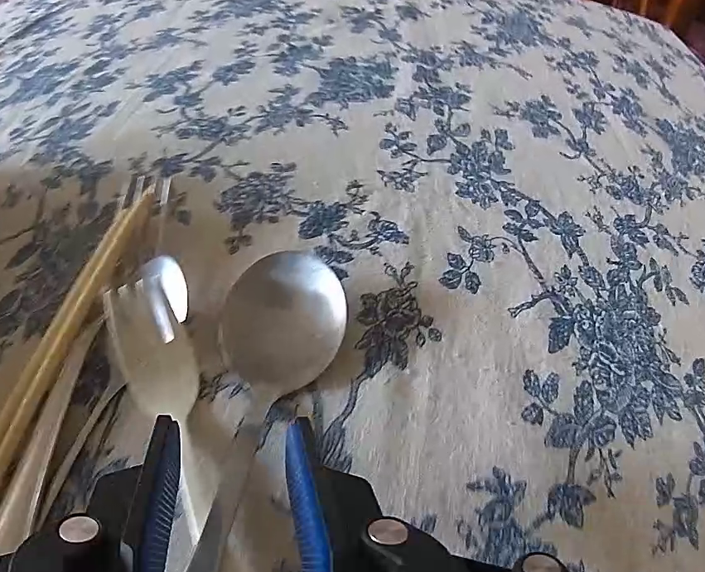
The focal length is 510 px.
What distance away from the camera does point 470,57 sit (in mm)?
327

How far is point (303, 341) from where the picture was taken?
0.552 ft

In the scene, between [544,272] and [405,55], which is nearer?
[544,272]

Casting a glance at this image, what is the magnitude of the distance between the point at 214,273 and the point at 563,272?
144 millimetres

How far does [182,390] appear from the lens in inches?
6.26

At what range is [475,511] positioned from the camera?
5.56 inches

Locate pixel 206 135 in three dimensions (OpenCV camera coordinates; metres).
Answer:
(-0.074, -0.080, 0.253)

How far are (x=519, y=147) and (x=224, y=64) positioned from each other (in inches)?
7.57

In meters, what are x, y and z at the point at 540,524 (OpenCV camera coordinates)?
(0.062, 0.071, 0.138)

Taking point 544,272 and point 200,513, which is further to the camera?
point 544,272

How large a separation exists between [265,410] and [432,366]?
59mm

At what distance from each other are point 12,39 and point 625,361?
54.5 cm

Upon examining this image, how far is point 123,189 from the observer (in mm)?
224

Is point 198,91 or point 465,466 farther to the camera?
point 198,91

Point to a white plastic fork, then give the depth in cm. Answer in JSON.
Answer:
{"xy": [164, 362], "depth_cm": 15.9}

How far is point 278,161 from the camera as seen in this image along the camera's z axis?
23.9 centimetres

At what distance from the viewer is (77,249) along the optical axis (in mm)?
198

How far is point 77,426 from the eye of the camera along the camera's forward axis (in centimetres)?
14.7
